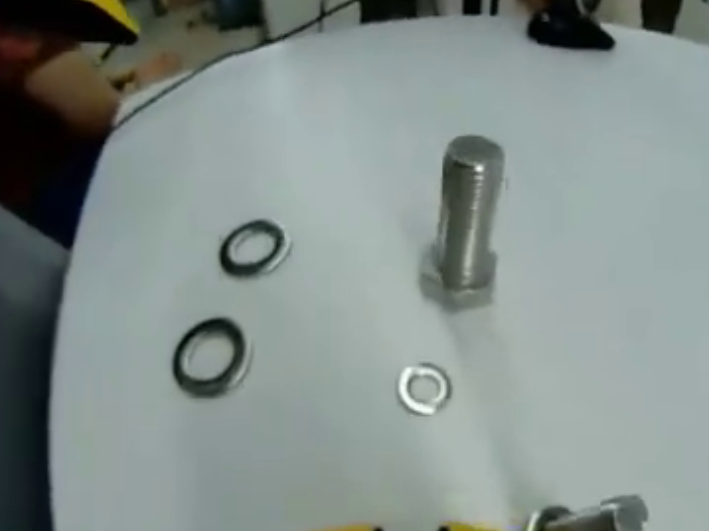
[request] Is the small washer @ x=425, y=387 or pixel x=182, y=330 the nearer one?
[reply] The small washer @ x=425, y=387
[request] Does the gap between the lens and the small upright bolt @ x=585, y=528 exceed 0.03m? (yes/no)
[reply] Yes
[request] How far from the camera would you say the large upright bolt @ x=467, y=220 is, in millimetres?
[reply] 138mm
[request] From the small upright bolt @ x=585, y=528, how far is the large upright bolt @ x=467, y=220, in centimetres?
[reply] 10.1cm
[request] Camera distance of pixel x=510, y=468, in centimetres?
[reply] 12.1cm
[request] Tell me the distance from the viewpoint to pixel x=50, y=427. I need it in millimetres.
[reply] 151mm
